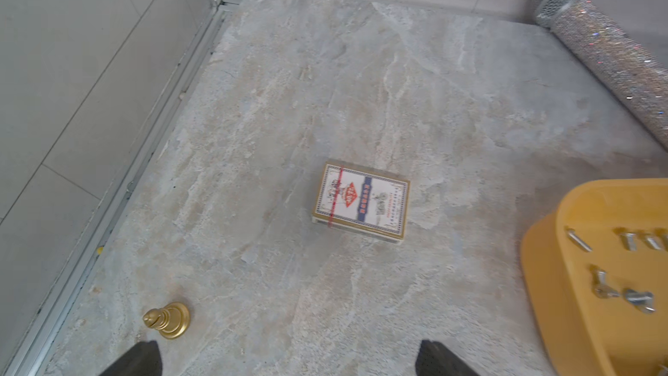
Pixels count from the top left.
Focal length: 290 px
[request] Give the along-axis distance from the fingertip plane to the small printed card box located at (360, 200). No need to be exact.
[reply] Approx. 18 centimeters.
[request] Relative to the hand, does the small printed card box fall on the left or right?
[reply] That's right.
